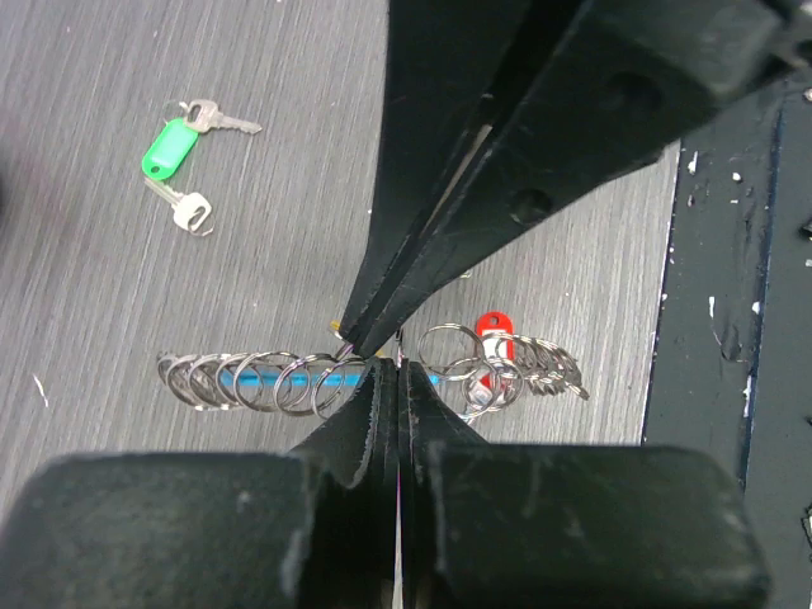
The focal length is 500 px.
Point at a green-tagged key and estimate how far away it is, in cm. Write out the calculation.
Position in the image: (175, 140)
Endpoints: (150, 176), (185, 127)
Apparent size = sqrt((185 - 150)^2 + (176 - 127)^2) = 60 px
Actual size: about 4.2 cm
Depth = focal length * actual size / apparent size = 500 * 4.2 / 60 = 35.0 cm
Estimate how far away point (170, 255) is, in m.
0.325
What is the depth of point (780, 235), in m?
0.314
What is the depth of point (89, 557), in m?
0.030
